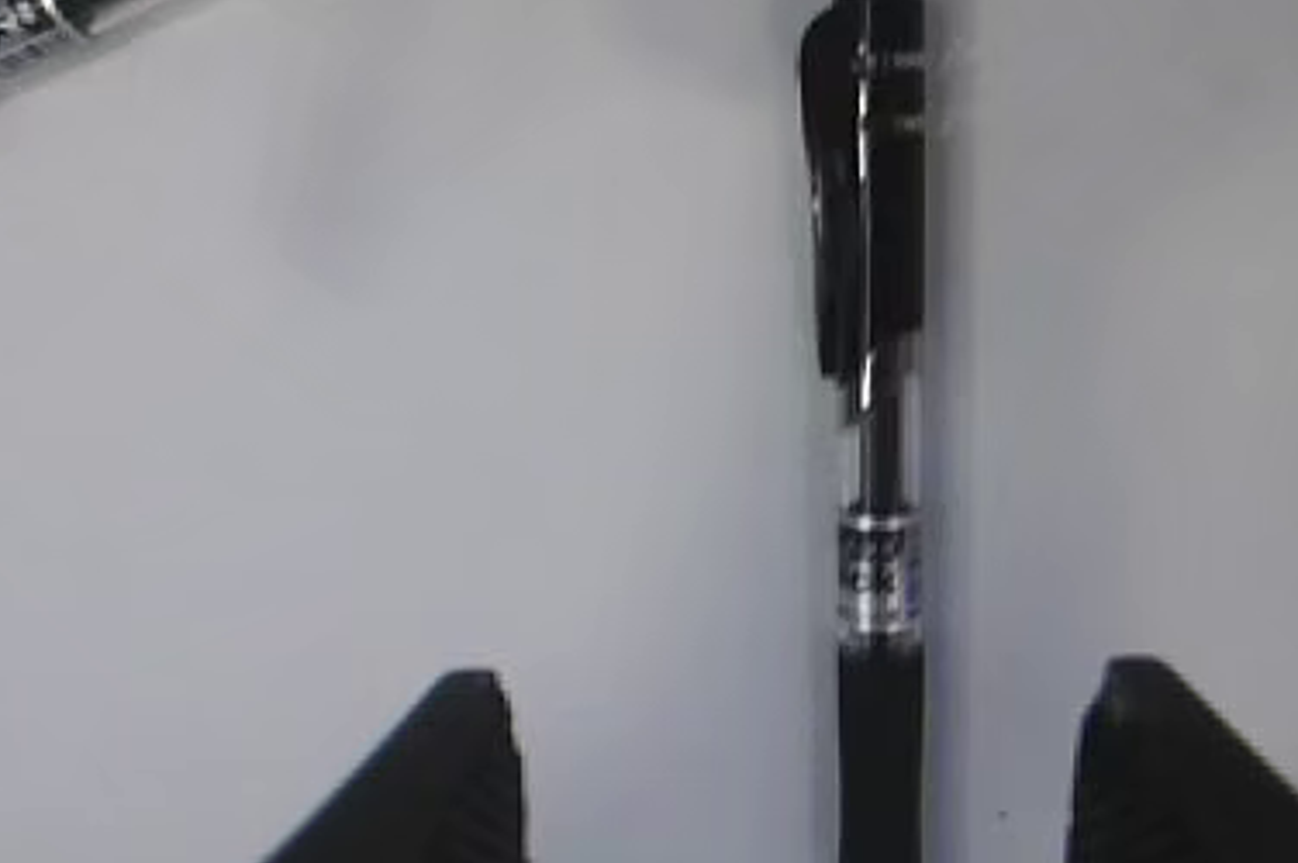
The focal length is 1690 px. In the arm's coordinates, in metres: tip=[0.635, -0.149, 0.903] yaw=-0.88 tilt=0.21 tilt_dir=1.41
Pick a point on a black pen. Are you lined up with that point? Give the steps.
Black pen: at (878, 460)
Spot straight below the gripper: (878, 358)
Offset right in the picture ≈ 0.000 m
Offset up in the picture ≈ -0.013 m
Picture right, in the arm's axes = (cos(yaw), sin(yaw)) = (cos(-0.88), sin(-0.88)) = (0.637, -0.771)
Picture up, in the arm's axes = (-sin(yaw), cos(yaw)) = (0.771, 0.637)
Move = offset right × picture right + offset up × picture up = 0.000 × (0.637, -0.771) + (-0.013) × (0.771, 0.637) = (-0.010, -0.008) m
Target = tip + move = (0.635, -0.149) + (-0.010, -0.008) = (0.625, -0.157) m
Length of the move = √((-0.010)² + (-0.008)²) = 0.013 m
Lined up (within 0.02 m)? 0.013 < 0.02, so yes
